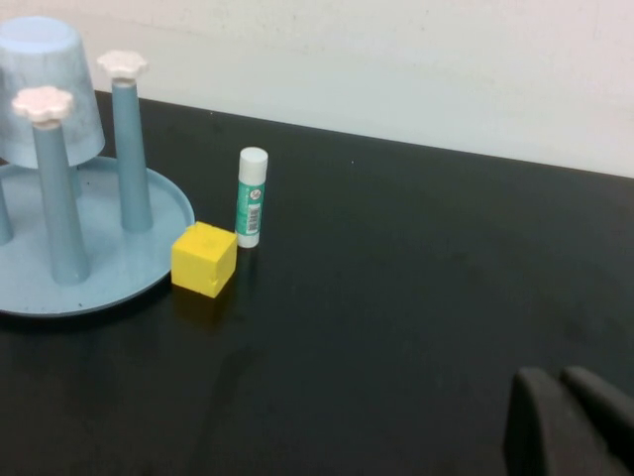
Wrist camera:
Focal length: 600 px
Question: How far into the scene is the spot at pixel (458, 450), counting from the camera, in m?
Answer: The camera is 0.323 m from the spot at pixel (458, 450).

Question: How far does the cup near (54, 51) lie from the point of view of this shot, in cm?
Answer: 33.6 cm, roughly.

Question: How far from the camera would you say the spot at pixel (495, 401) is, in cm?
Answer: The depth is 35.2 cm.

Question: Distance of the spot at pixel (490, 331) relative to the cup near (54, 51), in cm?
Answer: ~31.3 cm

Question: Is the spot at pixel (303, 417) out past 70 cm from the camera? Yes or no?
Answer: no

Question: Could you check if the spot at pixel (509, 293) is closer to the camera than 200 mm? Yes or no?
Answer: no

